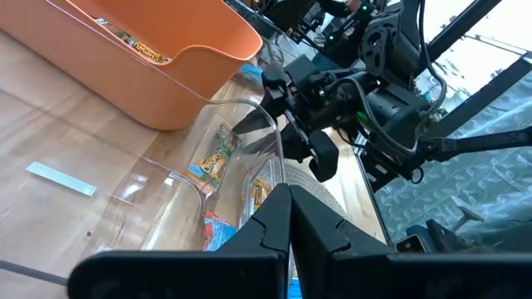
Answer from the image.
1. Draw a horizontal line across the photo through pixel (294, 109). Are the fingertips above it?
Nope.
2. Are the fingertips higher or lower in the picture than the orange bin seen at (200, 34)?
Lower.
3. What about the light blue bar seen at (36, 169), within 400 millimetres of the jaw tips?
Yep.
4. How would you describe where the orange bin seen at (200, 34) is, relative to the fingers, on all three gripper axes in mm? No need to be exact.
107 millimetres to the left / 83 millimetres up / 318 millimetres forward.
